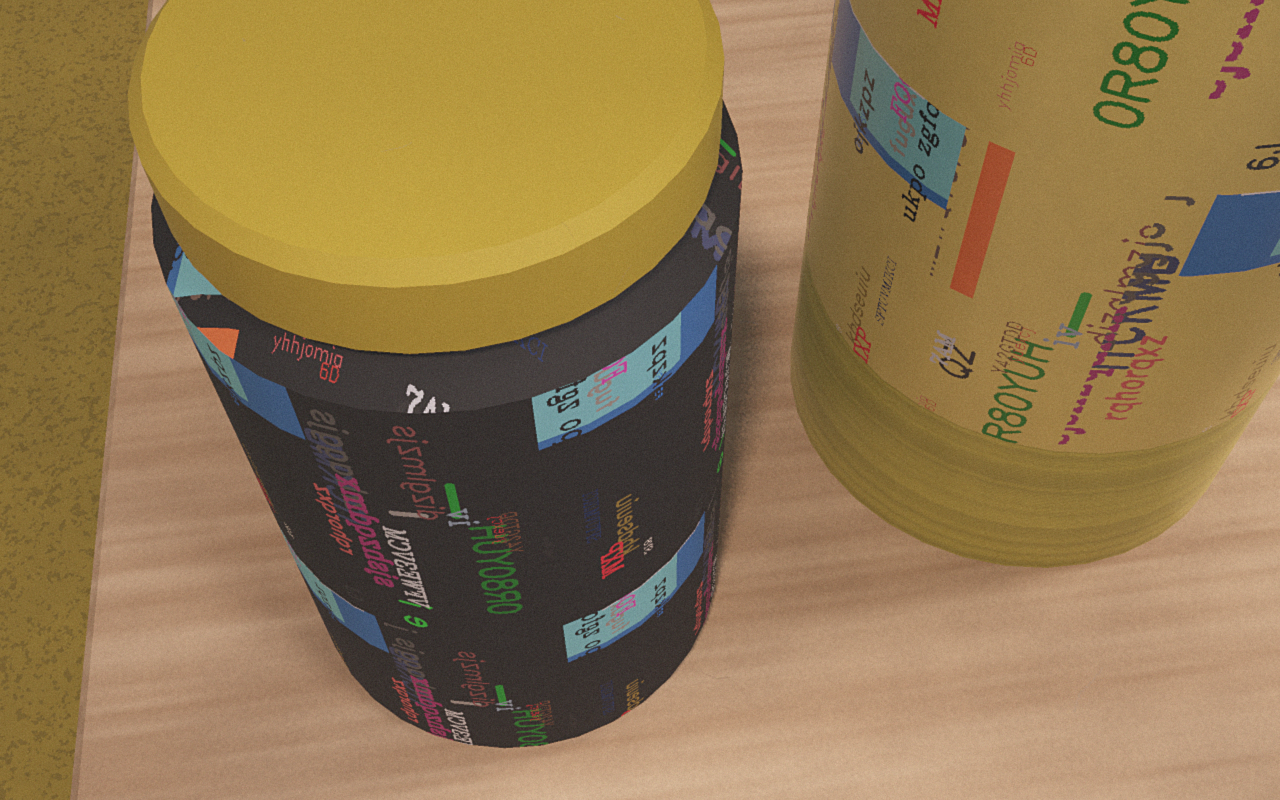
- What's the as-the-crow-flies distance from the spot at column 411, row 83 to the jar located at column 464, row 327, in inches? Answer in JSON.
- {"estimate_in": 1}
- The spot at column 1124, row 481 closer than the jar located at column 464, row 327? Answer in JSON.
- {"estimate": false}
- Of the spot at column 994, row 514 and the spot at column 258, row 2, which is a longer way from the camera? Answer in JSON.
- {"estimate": "spot at column 994, row 514"}
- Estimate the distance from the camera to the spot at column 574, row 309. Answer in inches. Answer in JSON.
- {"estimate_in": 6}
